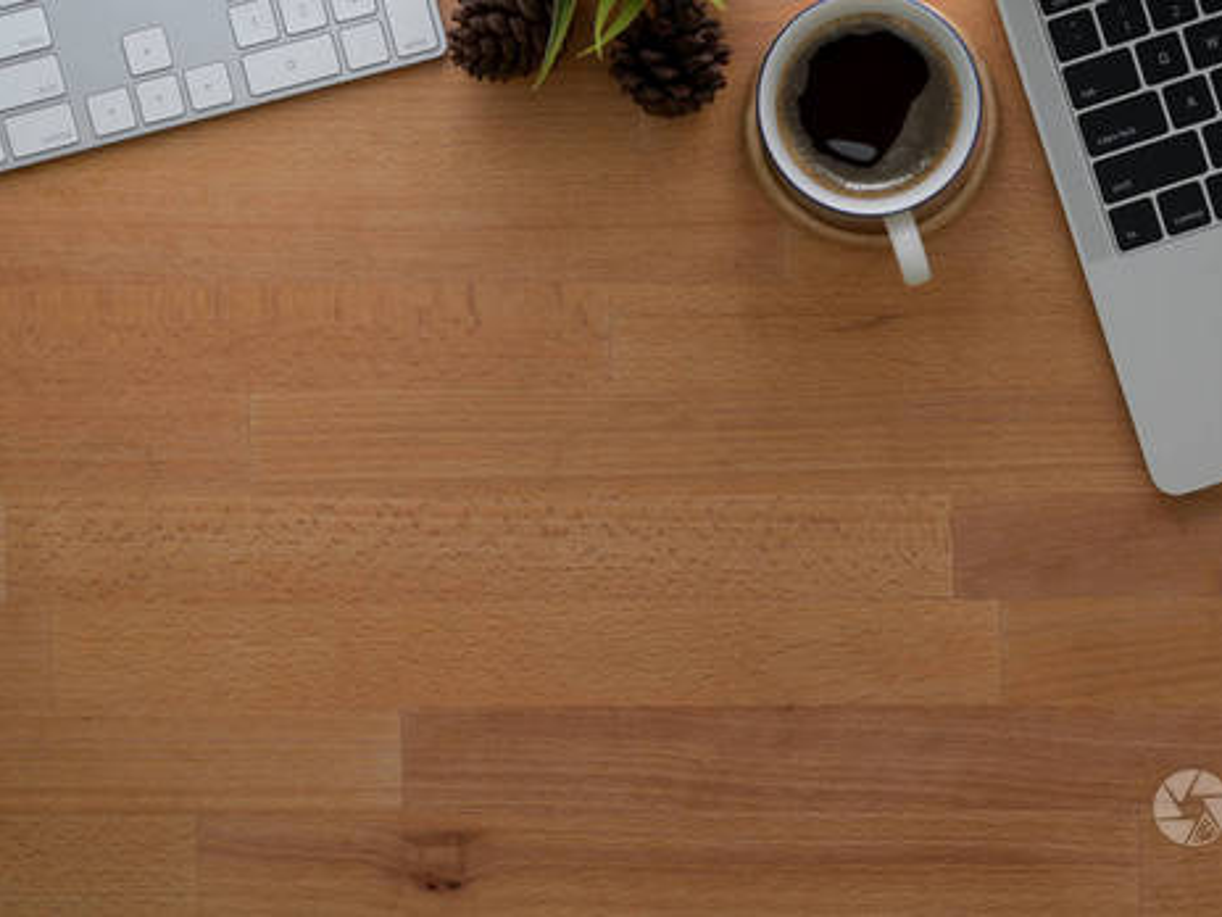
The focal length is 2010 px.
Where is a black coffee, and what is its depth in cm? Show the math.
Location: (870, 106)
Opposite edges: (780, 96), (957, 119)
Size in the image = √((957 - 780)² + (119 - 96)²) = 178 px
Actual size ≈ 6.8 cm
Depth = focal length · actual size / size in the image = 2010 · 6.8 / 178 = 76.8 cm
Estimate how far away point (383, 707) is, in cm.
80.6
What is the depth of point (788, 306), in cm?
79.8
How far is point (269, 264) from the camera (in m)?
0.797
